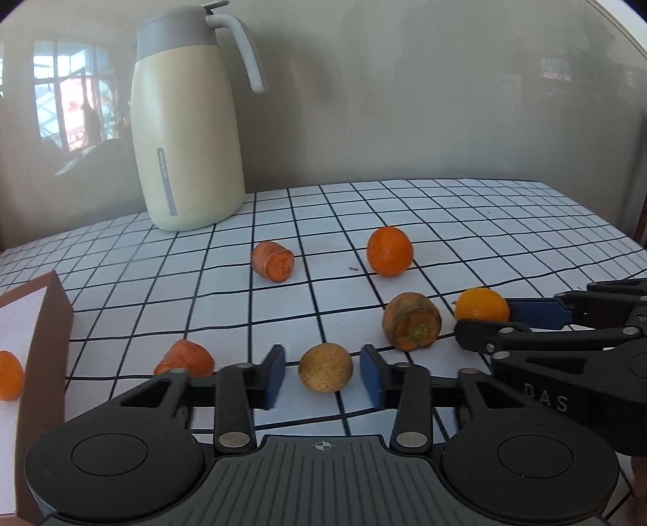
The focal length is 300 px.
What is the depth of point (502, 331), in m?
0.13
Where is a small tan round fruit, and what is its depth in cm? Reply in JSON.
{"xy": [326, 367], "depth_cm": 14.6}
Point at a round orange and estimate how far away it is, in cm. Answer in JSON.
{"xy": [389, 251], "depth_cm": 22.8}
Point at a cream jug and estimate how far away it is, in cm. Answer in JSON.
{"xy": [188, 121], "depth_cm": 26.9}
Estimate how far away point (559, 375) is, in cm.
7.2
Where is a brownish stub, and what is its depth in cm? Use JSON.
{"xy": [411, 322], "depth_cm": 17.0}
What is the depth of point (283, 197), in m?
0.41
